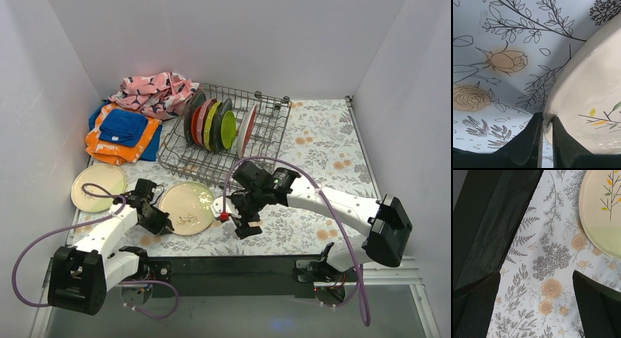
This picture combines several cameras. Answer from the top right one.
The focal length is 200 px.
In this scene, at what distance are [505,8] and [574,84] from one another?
61 millimetres

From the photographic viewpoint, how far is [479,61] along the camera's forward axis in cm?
10.3

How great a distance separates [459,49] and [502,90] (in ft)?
0.124

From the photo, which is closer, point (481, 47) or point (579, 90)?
point (481, 47)

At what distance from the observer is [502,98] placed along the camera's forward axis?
0.424ft

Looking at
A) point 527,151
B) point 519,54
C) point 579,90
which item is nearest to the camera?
point 527,151

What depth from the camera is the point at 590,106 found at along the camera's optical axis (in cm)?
14.5

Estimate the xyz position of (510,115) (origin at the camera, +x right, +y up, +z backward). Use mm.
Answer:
(-20, -24, -148)

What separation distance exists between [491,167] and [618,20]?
87mm

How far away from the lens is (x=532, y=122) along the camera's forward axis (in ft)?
0.406

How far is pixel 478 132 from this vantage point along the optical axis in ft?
0.521

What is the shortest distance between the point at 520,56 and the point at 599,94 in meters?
0.063

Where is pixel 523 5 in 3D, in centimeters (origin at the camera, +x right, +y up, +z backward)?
(-0.5, 3.2, -8.4)

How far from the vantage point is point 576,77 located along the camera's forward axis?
0.118 m

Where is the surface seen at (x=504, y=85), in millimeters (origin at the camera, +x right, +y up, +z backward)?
(-19, -1, -120)

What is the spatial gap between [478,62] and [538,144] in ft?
0.179

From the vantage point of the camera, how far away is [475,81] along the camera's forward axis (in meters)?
0.114

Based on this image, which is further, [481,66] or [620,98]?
[620,98]

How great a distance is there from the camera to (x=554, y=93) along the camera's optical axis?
126 millimetres

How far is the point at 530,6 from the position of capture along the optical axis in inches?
3.34

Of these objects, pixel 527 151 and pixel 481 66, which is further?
pixel 481 66

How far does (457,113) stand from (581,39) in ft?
0.307

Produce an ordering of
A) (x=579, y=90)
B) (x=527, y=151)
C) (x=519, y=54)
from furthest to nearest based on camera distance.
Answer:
(x=579, y=90)
(x=519, y=54)
(x=527, y=151)
